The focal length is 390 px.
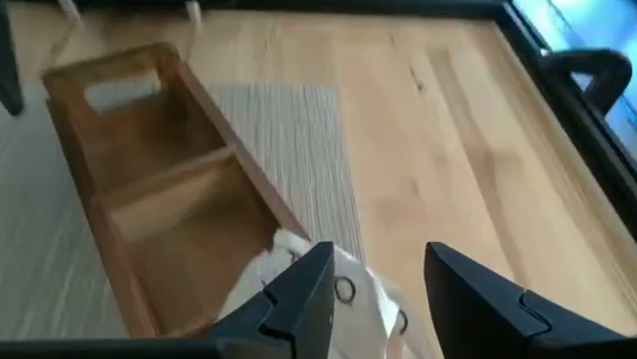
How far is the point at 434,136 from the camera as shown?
29.8 centimetres

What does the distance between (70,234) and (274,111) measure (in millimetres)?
156

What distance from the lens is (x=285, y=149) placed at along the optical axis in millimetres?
279

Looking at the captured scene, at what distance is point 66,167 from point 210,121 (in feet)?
0.34

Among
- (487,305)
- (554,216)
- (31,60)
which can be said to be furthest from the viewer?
(31,60)

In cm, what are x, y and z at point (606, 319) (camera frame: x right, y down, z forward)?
(16.7, 8.1, 20.9)

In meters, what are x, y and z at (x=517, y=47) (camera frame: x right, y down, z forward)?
(0.202, -0.135, 0.382)

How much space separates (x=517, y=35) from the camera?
38.6 centimetres

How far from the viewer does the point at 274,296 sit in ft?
0.24

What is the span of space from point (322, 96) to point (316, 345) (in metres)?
0.26

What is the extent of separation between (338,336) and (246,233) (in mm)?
115

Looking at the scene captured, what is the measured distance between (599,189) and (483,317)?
0.27 meters

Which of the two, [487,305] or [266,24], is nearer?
[487,305]

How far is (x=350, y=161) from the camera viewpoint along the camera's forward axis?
27.5 centimetres

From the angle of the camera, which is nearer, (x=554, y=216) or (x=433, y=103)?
(x=554, y=216)

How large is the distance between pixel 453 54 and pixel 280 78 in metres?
0.17

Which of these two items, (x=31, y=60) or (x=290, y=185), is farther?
(x=31, y=60)

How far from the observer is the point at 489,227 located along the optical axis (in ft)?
0.81

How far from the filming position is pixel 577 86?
0.33m

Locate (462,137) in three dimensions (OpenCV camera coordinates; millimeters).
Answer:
(114, -33, 299)

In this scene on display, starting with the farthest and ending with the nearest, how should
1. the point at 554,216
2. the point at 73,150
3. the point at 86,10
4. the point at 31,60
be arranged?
the point at 86,10, the point at 31,60, the point at 554,216, the point at 73,150

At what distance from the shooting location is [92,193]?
0.19 metres

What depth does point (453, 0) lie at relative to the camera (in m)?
0.41
